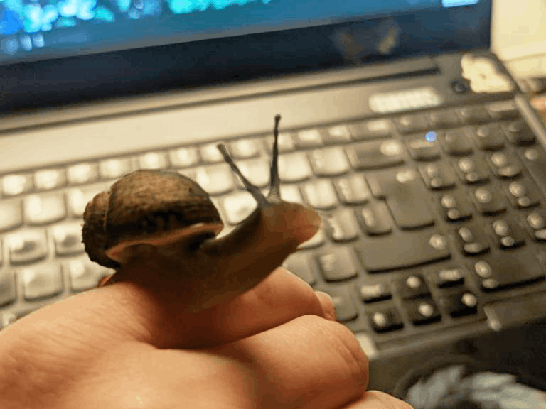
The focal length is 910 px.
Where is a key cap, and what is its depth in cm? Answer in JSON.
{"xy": [404, 251], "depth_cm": 35.4}
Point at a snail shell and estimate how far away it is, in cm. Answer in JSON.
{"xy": [147, 215], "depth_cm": 23.1}
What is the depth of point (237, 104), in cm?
42.6
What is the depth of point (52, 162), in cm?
39.0
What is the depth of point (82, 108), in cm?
41.7
